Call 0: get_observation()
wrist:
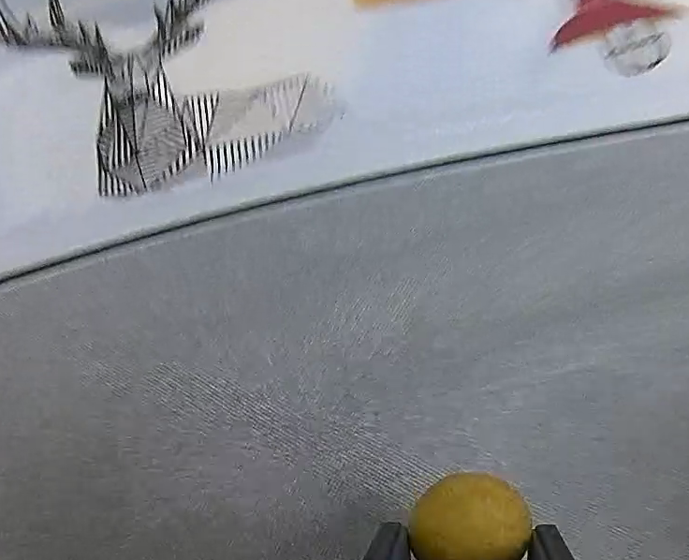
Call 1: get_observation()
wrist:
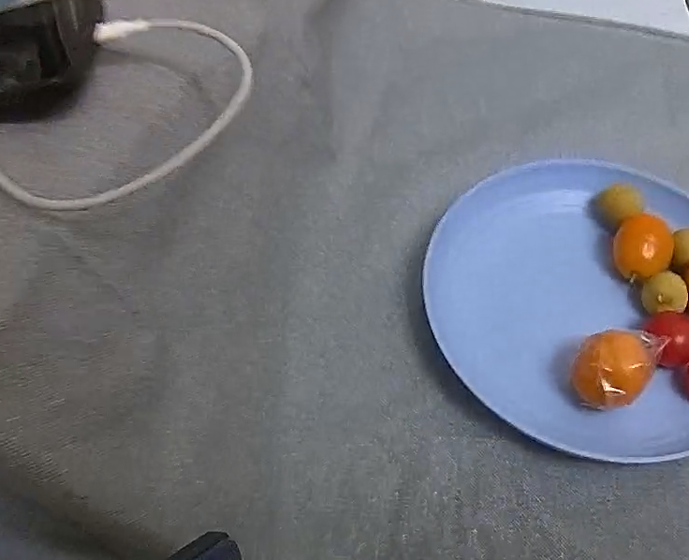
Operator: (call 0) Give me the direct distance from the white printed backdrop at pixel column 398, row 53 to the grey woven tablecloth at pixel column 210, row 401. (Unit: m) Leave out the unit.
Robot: 0.200
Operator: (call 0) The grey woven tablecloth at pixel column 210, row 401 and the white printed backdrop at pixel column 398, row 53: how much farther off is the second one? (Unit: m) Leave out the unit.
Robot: 0.098
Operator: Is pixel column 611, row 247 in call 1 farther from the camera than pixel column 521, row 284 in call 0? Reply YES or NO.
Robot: YES.
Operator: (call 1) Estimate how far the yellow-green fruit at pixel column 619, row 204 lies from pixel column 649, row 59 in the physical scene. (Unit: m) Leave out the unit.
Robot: 0.203
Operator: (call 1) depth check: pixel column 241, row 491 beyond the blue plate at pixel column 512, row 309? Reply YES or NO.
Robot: NO.
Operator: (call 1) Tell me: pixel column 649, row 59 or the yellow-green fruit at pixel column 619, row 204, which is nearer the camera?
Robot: yellow-green fruit at pixel column 619, row 204
